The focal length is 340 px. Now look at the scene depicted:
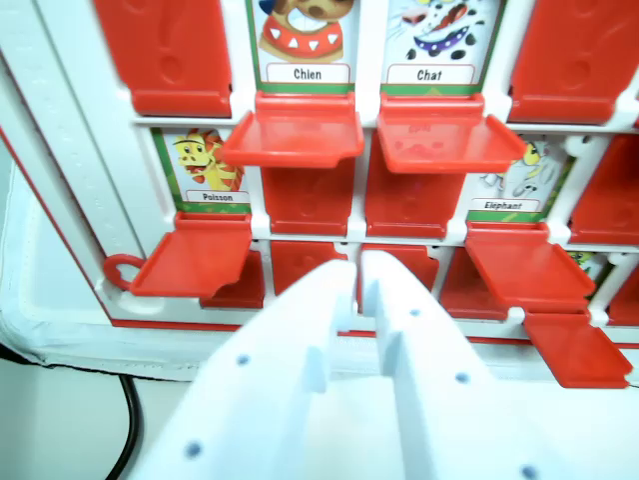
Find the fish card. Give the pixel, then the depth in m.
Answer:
(205, 171), 0.112 m

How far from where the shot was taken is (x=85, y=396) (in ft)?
0.550

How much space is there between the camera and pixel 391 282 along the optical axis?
0.084 metres

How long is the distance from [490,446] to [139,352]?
0.157 m

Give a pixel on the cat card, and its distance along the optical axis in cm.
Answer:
(430,40), 8.3 cm

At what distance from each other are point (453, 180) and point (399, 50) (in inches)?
1.53

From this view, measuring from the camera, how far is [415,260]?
12.1 centimetres

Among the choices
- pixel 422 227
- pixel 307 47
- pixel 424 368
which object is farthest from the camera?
pixel 422 227

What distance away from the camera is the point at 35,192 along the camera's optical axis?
0.111 metres

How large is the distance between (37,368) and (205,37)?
184 millimetres

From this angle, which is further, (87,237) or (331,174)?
(87,237)

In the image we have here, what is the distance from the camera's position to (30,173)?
107 mm

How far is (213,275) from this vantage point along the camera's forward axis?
99 mm

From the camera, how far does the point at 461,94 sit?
0.294ft

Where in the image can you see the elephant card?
(504, 179)

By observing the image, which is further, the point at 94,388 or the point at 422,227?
the point at 94,388

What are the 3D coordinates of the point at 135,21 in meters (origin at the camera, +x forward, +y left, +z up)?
(0.080, 0.043, 0.047)

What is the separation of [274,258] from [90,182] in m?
0.064

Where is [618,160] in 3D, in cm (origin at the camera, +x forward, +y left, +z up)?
(9.5, -8.2, 1.8)

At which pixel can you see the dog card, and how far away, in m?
(306, 40), 0.084 m

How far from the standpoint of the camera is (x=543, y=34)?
0.077 m
